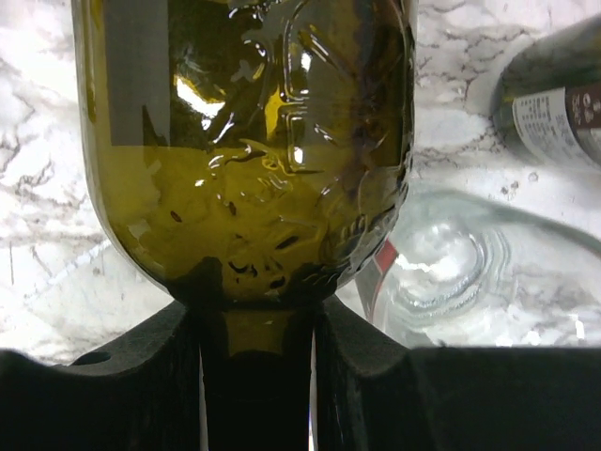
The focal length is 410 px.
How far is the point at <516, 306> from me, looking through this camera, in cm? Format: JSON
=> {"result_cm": 28.3}
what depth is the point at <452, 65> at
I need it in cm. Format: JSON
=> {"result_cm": 25.1}
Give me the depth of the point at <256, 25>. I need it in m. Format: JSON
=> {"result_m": 0.061}
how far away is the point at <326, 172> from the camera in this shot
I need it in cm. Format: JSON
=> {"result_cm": 6.8}
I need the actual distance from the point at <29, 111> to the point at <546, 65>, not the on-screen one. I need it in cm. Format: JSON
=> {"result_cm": 30.2}
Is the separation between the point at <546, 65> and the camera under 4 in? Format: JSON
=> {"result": false}
